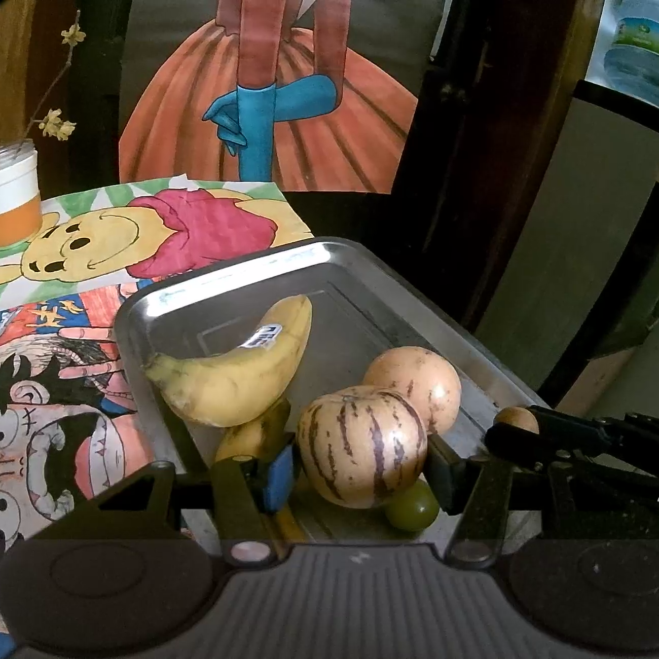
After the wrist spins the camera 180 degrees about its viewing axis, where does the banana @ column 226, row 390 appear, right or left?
Right

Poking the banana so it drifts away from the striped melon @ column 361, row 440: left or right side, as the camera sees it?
Right

